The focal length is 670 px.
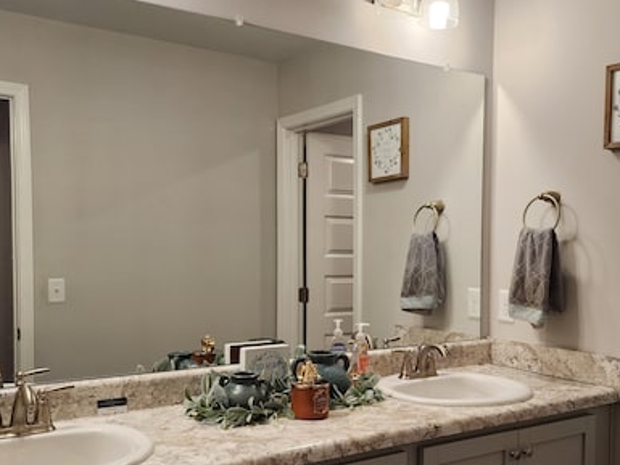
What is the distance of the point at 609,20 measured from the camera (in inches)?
85.8

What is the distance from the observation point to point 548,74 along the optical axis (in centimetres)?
237

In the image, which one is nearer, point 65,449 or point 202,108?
point 65,449

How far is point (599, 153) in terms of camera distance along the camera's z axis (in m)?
2.19

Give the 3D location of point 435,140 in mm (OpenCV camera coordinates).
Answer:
(477, -346, 2520)

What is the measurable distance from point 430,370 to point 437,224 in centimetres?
57

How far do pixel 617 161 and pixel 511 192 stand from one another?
0.44 meters

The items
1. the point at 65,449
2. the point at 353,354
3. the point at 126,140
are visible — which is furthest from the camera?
the point at 353,354

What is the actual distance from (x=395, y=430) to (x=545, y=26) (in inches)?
62.5

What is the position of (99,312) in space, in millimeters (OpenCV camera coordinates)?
(-569, 220, 1826)

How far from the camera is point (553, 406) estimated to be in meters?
1.91

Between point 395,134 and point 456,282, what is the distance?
0.61 meters

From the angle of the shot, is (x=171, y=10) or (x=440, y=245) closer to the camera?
(x=171, y=10)

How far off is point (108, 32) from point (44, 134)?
13.0 inches

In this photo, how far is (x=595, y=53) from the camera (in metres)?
2.22

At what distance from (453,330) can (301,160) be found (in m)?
0.89

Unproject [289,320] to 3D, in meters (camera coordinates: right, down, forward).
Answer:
(-0.07, 0.29, 2.20)

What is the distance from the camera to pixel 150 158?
1.93 meters

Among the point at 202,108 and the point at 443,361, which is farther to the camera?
the point at 443,361

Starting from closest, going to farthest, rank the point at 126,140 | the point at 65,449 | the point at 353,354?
the point at 65,449 < the point at 126,140 < the point at 353,354

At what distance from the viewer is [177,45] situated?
197cm

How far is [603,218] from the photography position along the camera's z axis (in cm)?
217

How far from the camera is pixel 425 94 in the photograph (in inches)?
97.2
